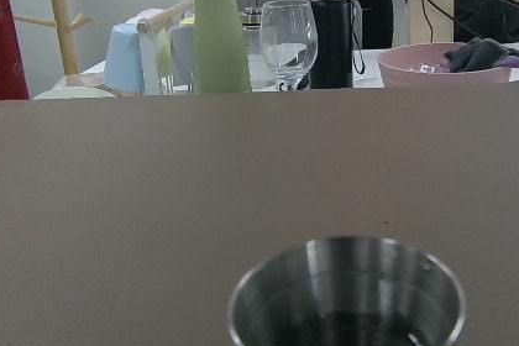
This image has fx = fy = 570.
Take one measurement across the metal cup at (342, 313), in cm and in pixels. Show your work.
Physical size ≈ 4.6 cm
Endpoints: (229, 313), (464, 313)
Size in pixels = 464 − 229 = 235 px
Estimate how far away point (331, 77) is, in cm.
88.7
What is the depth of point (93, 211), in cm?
40.9
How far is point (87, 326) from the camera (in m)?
0.289
